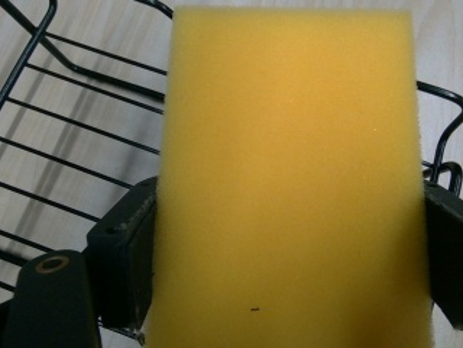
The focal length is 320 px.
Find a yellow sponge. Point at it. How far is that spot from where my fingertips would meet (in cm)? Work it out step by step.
Where the fingertips would meet: at (283, 195), depth ≈ 11.4 cm
Yellow sponge: at (291, 242), depth ≈ 7.7 cm
Ahead = object depth − fingertip depth = 7.7 − 11.4 = -3.7 cm
Right of the fingertips ≈ -0.1 cm
Down from the fingertips ≈ 0.9 cm
Total distance = √(ahead² + right² + down²) = √((-3.7)² + (-0.1)² + 0.9²) = 3.8 cm
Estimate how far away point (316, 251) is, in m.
0.077
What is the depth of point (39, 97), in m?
0.171
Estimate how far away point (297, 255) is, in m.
0.077
